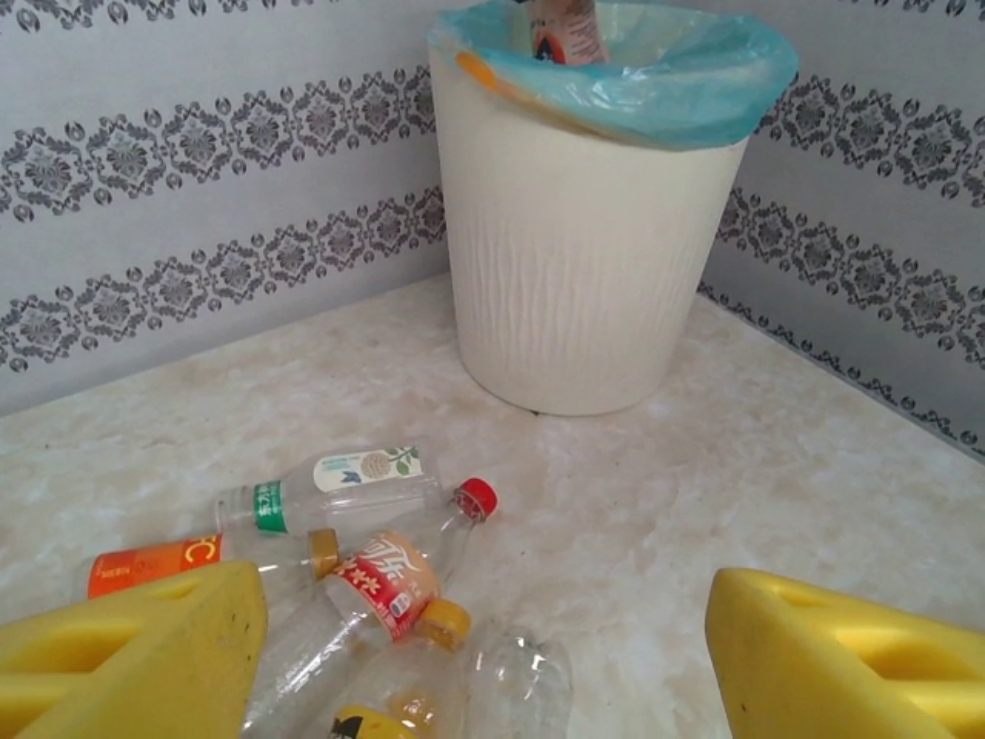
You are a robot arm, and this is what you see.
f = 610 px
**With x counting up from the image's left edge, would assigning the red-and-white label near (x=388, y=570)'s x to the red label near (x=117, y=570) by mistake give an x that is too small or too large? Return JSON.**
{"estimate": "too large"}

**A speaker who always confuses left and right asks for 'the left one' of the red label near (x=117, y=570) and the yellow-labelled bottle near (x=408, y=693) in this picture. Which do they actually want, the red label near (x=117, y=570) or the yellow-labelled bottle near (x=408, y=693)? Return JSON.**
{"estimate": "the yellow-labelled bottle"}

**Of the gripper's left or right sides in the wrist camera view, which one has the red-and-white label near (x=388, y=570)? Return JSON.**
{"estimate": "left"}

